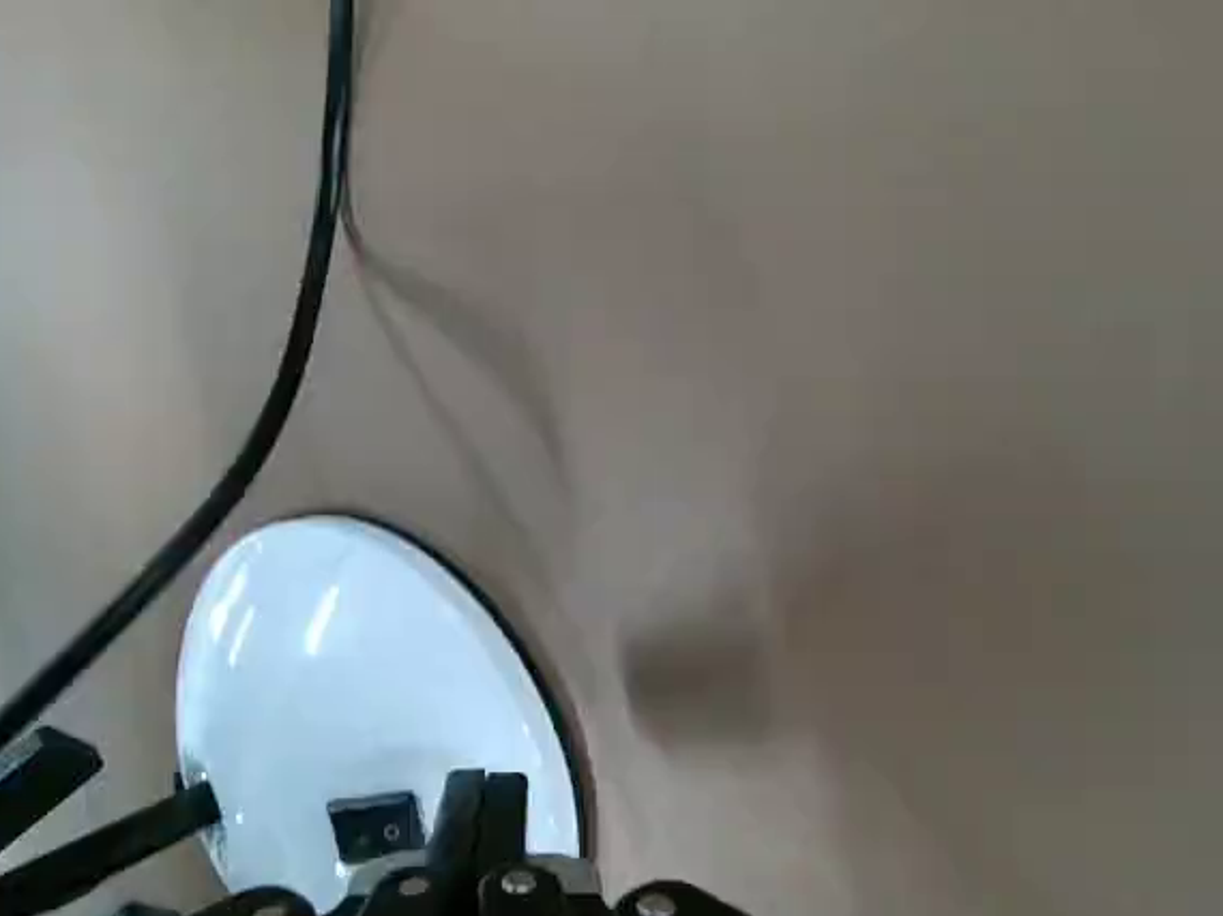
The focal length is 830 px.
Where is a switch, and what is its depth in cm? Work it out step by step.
Pixel: (378, 822)
Edges: (335, 835), (419, 814)
Apparent size = √((419 − 335)² + (835 − 814)²) = 87 px
Real size ≈ 2.0 cm
Distance from the camera = focal length × real size / apparent size = 830 × 2.0 / 87 = 19.1 cm
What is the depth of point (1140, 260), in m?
0.115
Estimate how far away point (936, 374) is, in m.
0.132
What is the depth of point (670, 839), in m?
0.177
